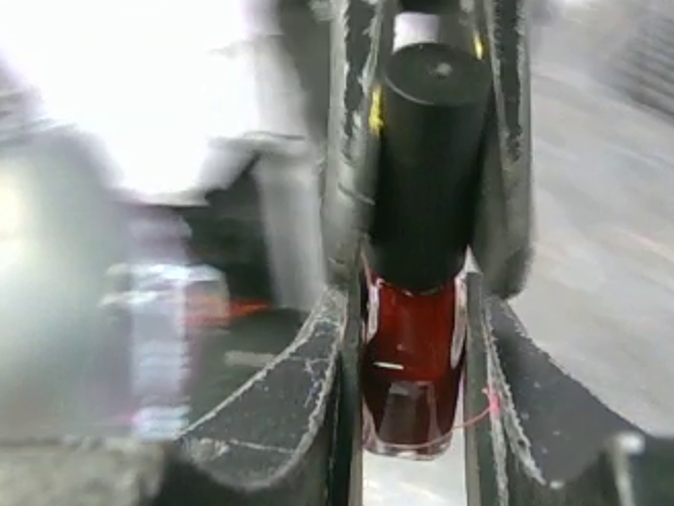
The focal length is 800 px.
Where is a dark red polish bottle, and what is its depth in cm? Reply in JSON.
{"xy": [437, 85], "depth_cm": 10.2}
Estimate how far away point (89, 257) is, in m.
0.718
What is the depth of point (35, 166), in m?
0.801
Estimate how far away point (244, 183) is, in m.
0.557
